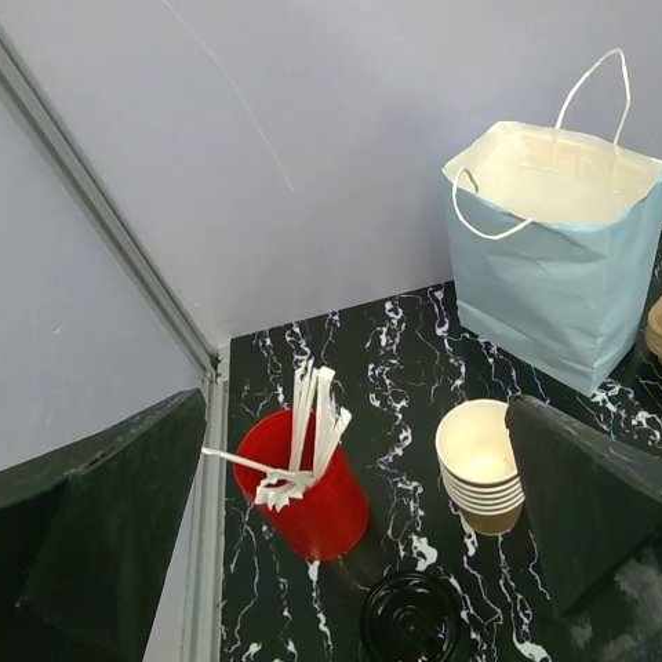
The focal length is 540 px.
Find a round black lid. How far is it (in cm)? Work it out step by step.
Position in the image: (410, 619)
Edges: (362, 617), (459, 617)
Apparent size = 459 − 362 = 97 px
Actual size ≈ 8.5 cm
Depth = focal length × actual size ÷ apparent size = 540 × 8.5 ÷ 97 = 47.3 cm
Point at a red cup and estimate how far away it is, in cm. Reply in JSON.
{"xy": [322, 524], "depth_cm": 55.1}
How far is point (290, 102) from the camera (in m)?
0.625
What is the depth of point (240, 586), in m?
0.612
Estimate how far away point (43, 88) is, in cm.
57.4
